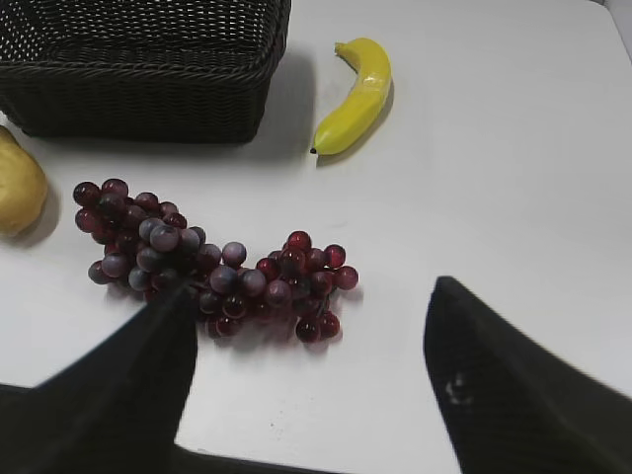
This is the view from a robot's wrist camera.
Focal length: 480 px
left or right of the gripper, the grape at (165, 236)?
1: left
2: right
1
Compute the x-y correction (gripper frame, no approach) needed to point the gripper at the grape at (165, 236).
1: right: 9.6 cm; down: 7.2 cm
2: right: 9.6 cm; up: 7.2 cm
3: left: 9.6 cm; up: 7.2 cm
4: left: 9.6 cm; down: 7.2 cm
4
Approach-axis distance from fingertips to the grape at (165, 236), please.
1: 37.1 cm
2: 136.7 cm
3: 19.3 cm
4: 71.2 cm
3
